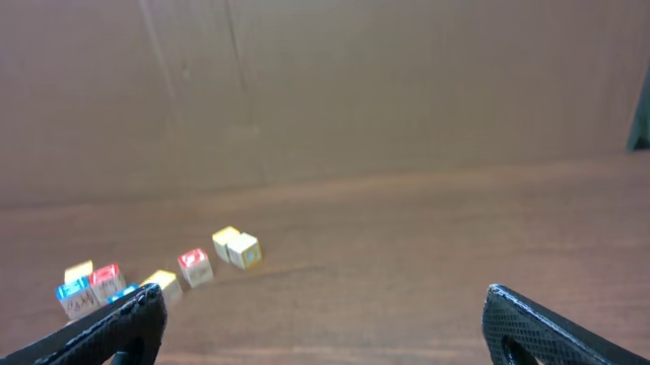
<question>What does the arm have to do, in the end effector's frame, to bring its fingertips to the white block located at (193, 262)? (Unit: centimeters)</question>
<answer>left: 15.9, down: 18.6 and forward: 25.2</answer>
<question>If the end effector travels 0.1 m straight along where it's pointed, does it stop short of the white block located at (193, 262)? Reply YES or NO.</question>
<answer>YES.</answer>
